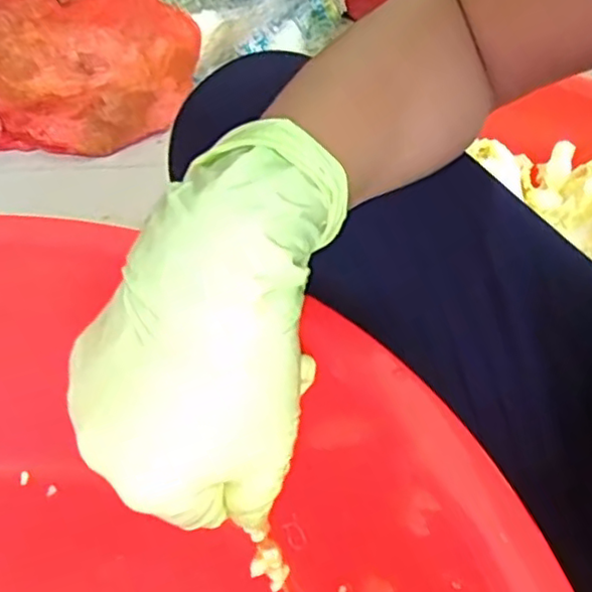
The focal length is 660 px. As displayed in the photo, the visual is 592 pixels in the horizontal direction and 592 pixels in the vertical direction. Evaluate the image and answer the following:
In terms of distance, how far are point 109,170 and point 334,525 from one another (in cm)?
92.0

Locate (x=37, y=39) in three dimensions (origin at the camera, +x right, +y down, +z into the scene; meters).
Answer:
(-0.406, -0.405, 1.090)

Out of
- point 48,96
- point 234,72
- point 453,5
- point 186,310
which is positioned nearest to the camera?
point 186,310

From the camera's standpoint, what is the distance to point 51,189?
1089 mm

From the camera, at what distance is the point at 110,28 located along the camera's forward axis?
1.130 metres

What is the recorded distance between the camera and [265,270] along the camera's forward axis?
217 mm

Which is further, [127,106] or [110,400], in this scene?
[127,106]

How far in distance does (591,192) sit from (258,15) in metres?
0.740

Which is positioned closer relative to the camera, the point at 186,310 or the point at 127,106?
the point at 186,310

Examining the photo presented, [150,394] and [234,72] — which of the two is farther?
[234,72]

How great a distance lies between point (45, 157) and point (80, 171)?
0.089 m

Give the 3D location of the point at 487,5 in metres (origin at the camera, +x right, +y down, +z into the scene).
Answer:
(0.086, -0.130, 0.296)

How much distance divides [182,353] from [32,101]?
104.9 cm

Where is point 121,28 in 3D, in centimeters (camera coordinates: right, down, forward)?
(-28.8, -44.4, 113.7)

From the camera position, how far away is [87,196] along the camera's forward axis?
1079 millimetres

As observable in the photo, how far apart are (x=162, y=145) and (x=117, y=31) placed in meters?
0.195

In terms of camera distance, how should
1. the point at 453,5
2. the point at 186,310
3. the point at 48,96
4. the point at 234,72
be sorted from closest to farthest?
the point at 186,310 < the point at 453,5 < the point at 234,72 < the point at 48,96

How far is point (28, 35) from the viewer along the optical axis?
3.551 feet

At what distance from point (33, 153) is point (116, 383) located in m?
1.074

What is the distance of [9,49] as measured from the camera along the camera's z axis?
1.077 metres

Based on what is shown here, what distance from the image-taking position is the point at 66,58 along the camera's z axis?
1.113 m

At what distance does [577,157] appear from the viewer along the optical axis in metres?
0.865

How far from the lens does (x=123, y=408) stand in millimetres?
233
